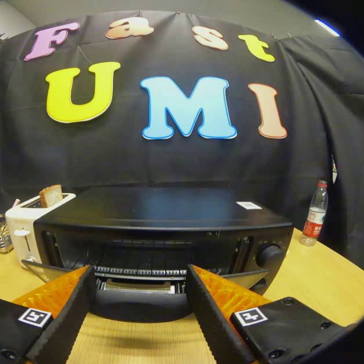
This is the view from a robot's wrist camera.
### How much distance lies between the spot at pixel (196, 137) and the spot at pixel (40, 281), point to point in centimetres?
67.2

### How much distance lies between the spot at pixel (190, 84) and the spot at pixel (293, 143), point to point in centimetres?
53.5

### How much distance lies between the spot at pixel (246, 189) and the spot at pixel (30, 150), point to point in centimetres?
85.6

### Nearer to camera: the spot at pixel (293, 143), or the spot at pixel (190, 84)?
spot at pixel (190, 84)

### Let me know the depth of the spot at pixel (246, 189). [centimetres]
72.8

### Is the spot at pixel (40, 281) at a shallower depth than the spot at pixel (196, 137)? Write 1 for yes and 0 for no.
1

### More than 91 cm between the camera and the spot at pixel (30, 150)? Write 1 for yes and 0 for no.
0

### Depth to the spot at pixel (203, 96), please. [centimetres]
66.4

